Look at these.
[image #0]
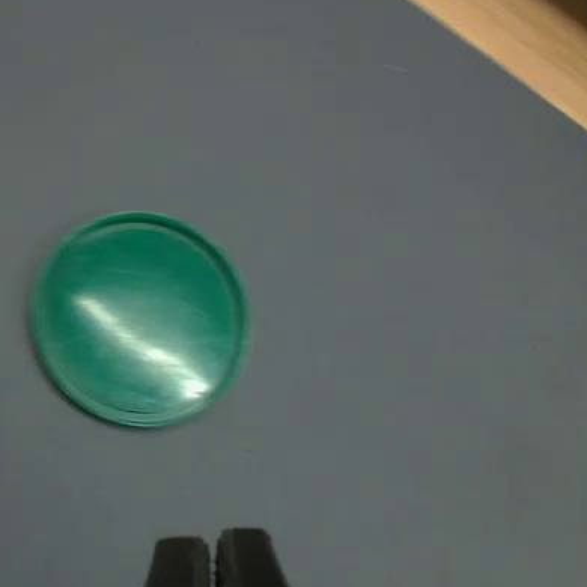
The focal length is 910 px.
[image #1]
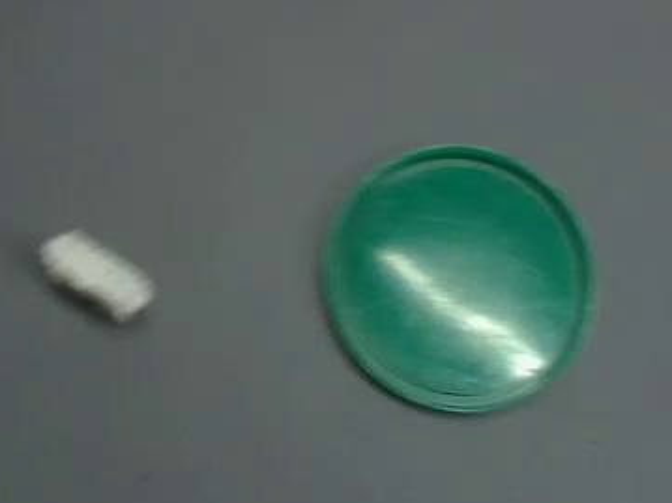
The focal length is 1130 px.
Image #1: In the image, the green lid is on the right.
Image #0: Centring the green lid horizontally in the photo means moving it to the right.
